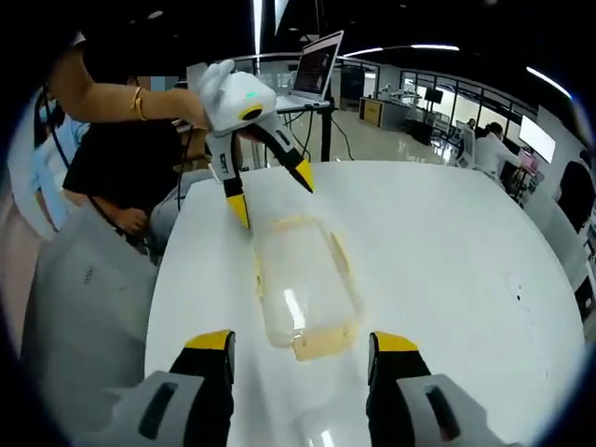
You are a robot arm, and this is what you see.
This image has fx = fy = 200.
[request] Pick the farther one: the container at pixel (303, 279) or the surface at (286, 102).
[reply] The surface at (286, 102)
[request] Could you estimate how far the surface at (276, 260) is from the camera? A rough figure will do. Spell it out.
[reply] Twenty-six centimetres
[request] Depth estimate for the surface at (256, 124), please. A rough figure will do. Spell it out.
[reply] Twenty-two centimetres
